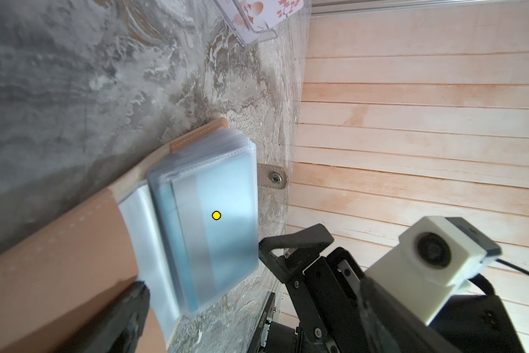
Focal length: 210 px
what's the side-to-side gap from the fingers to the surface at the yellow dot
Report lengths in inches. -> left 0.7 in
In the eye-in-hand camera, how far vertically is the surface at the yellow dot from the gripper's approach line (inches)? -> up 0.4 in
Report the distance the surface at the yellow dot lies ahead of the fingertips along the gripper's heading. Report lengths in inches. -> approximately 1.5 in
